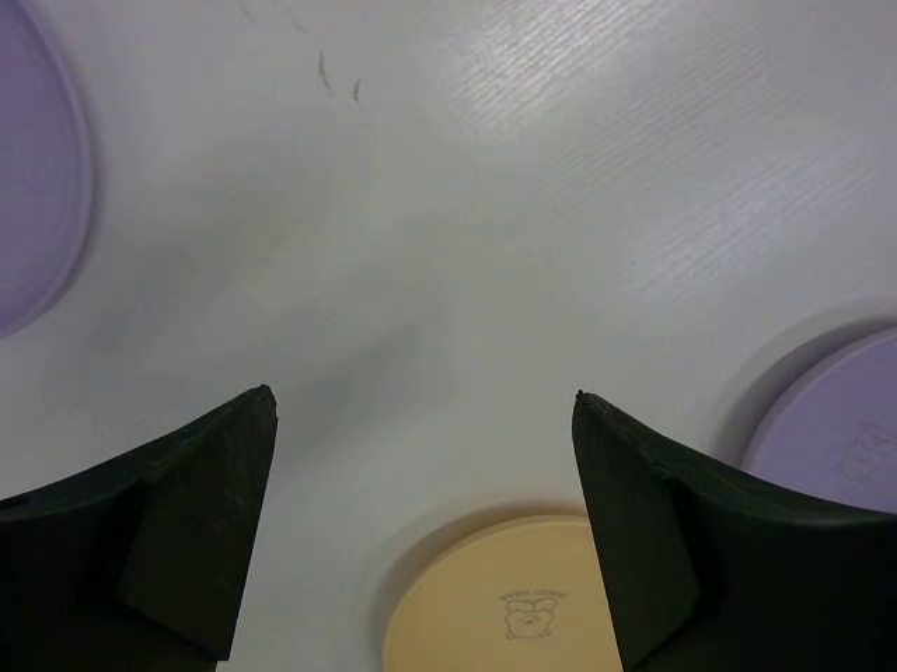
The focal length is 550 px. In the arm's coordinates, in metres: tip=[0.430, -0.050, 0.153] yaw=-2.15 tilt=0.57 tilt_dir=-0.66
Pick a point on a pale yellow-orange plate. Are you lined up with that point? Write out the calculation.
Pale yellow-orange plate: pixel (512, 601)
Spot straight below the gripper: (424, 293)
Gap right in the image ~ 0.054 m
Gap up in the image ~ -0.210 m
Image right, in the arm's axes = (cos(yaw), sin(yaw)) = (cos(-2.15), sin(-2.15)) = (-0.547, -0.837)
Image up, in the arm's axes = (-sin(yaw), cos(yaw)) = (0.837, -0.547)
Move = gap right * image right + gap up * image up = 0.054 * (-0.547, -0.837) + (-0.210) * (0.837, -0.547) = (-0.205, 0.070) m
Goal = tip + move = (0.430, -0.050) + (-0.205, 0.070) = (0.225, 0.020) m
Length of the move = sqrt((-0.205)**2 + 0.070**2) = 0.217 m
Lined up (within 0.02 m)? 0.217 >= 0.02, so no
